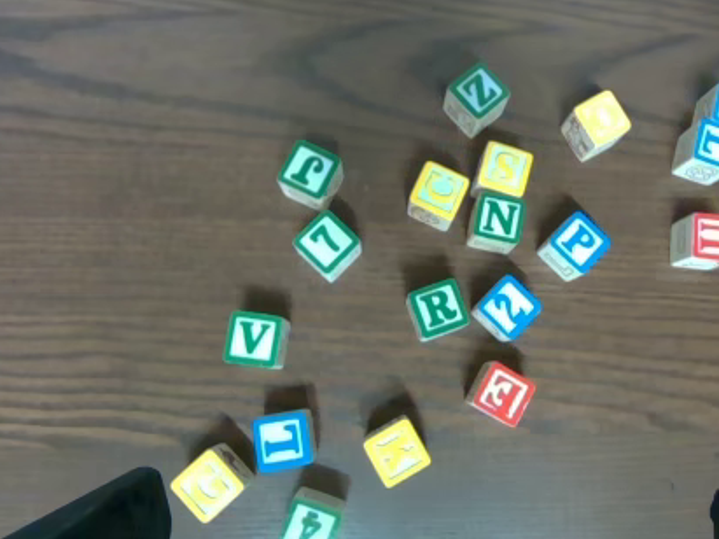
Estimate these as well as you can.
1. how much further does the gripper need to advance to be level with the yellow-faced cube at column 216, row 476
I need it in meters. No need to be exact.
Roughly 0.17 m.
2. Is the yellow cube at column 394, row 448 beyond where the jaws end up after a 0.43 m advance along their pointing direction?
No.
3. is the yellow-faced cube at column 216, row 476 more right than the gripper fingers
No.
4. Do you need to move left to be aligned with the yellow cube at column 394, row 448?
Yes.
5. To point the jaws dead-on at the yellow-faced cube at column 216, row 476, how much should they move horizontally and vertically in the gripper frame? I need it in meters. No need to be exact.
Left 0.12 m and down 0.16 m.
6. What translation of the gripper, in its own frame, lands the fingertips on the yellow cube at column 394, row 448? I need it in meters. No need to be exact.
Left 0.02 m, down 0.15 m and forward 0.19 m.
